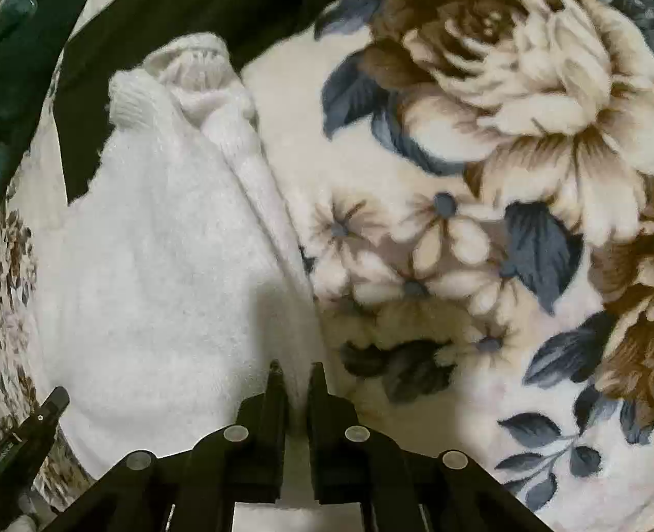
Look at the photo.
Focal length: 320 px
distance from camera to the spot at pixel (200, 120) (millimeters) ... 152
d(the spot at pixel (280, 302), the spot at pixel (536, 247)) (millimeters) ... 120
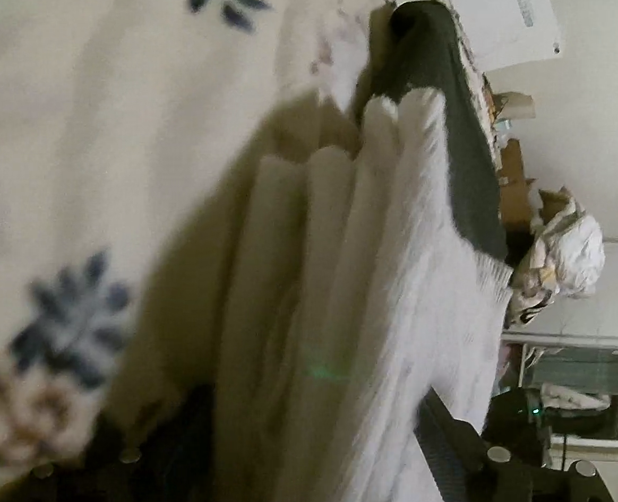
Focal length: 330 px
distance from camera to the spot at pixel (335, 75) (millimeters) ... 161
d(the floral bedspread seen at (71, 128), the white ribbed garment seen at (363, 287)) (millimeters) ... 92
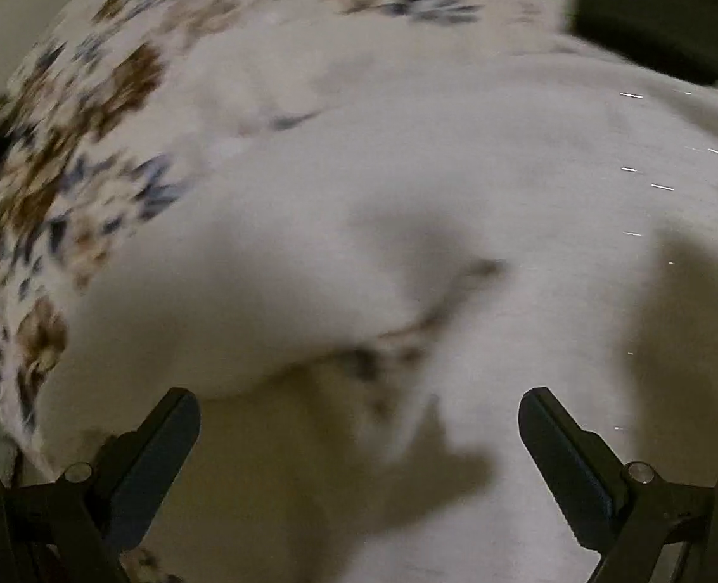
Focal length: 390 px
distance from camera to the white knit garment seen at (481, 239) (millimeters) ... 197
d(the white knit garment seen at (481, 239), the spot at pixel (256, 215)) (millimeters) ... 130
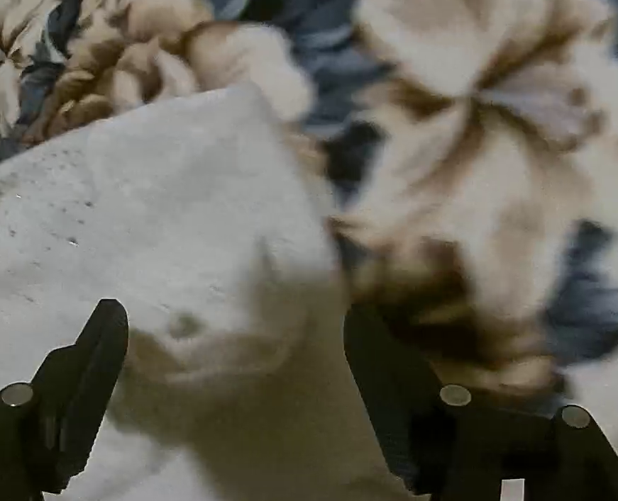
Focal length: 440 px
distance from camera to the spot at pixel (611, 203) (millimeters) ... 117
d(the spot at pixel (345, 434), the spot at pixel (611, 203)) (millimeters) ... 120
